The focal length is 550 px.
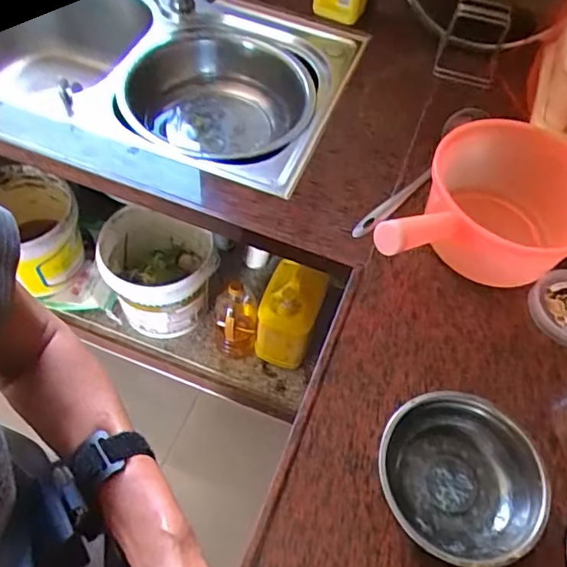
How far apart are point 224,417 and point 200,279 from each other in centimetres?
38.7

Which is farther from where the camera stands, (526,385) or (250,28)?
(250,28)

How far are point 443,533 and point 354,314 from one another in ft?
0.84

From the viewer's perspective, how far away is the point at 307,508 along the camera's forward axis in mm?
544

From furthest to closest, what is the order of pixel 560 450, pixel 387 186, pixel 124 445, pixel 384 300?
1. pixel 387 186
2. pixel 384 300
3. pixel 560 450
4. pixel 124 445

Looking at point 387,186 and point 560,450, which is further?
point 387,186

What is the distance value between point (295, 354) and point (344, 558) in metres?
0.85

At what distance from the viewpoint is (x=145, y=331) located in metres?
1.41

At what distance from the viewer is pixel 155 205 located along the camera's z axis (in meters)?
0.75

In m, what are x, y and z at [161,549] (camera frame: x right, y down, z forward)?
(-0.075, 0.163, 0.334)

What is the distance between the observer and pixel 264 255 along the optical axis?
1.50m

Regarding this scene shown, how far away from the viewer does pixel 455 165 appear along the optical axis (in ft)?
2.51

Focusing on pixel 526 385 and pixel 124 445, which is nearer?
pixel 124 445

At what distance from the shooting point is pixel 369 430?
0.58m

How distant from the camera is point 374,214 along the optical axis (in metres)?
0.75

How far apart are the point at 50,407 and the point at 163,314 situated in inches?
35.83

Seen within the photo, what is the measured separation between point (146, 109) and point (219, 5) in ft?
0.86

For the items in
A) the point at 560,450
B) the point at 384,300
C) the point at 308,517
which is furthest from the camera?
the point at 384,300

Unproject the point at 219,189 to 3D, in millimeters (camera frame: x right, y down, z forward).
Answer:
(-89, -131, 763)

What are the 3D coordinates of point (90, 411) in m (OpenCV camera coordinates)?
(-0.138, 0.092, 0.393)

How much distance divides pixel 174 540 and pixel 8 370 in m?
0.18

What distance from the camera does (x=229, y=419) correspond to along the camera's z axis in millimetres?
1405

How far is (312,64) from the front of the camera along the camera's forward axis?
0.98 metres
